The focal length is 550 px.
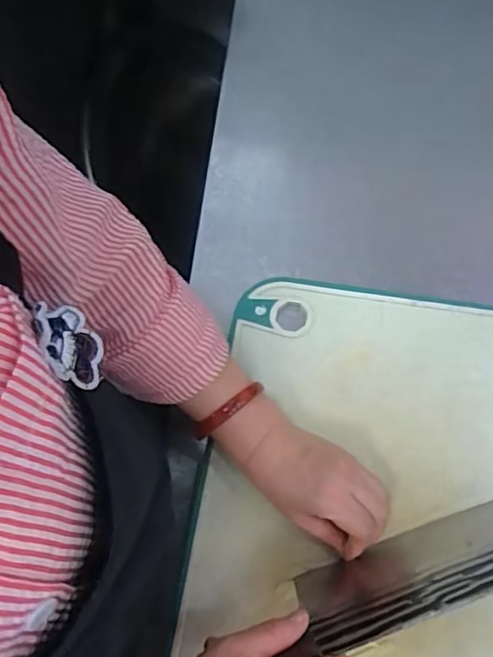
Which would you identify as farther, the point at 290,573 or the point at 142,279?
the point at 290,573

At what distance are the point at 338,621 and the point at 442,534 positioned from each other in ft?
0.33

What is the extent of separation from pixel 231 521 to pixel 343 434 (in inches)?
4.34

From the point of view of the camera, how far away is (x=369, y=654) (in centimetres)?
37.2

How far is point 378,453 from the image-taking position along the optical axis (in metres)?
0.42

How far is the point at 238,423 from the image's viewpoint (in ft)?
1.28

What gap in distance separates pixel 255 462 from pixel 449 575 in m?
0.15

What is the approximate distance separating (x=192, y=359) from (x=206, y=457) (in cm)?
11.3

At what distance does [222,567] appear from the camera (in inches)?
15.94

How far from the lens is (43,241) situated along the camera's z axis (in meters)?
0.27

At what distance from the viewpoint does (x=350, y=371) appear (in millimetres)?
448

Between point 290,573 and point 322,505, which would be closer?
point 322,505

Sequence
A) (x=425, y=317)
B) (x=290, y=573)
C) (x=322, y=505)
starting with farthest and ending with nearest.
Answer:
(x=425, y=317) > (x=290, y=573) > (x=322, y=505)

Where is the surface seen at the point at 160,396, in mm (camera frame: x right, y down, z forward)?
(-56, 48, 374)

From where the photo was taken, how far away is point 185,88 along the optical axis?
1107 mm

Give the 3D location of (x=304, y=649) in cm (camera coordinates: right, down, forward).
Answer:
(3.5, 19.1, 30.8)

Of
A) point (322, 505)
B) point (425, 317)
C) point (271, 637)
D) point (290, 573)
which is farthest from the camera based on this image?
point (425, 317)

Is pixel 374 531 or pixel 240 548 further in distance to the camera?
pixel 240 548

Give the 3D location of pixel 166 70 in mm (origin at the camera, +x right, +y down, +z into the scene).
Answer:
(-136, -454, 1039)

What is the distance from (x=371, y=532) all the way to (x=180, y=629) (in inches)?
6.28

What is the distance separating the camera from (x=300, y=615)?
0.32 m

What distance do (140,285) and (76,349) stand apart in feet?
0.40

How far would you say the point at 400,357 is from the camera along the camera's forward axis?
1.478 ft
